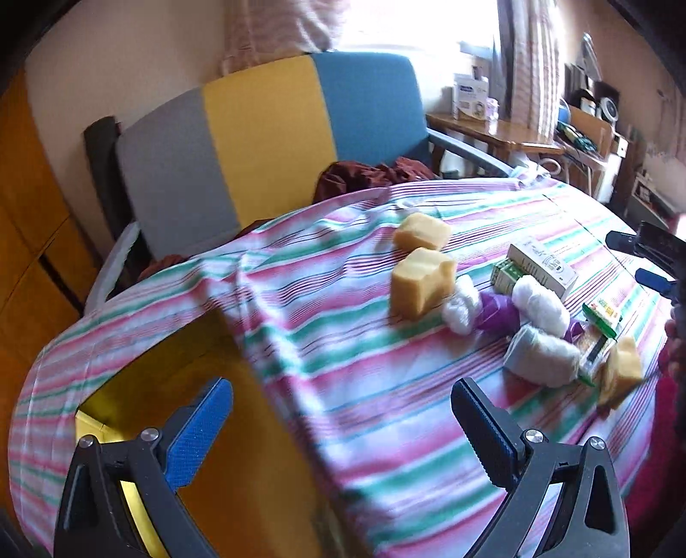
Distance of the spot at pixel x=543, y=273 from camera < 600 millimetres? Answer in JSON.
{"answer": true}
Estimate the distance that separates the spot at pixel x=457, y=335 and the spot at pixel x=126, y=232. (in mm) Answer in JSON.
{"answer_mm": 1014}
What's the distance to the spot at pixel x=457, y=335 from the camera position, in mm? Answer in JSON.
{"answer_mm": 262}
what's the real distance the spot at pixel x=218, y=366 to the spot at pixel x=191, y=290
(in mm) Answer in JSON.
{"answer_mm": 160}
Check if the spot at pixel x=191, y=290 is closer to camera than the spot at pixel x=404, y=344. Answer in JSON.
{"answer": false}
